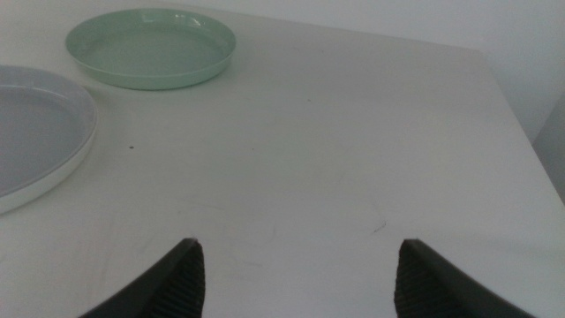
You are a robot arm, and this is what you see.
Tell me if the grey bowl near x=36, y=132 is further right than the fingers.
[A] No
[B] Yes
[A]

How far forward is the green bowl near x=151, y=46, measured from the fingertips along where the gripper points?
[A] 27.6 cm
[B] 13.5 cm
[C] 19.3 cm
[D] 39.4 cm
[D]

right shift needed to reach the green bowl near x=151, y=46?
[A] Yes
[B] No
[B]

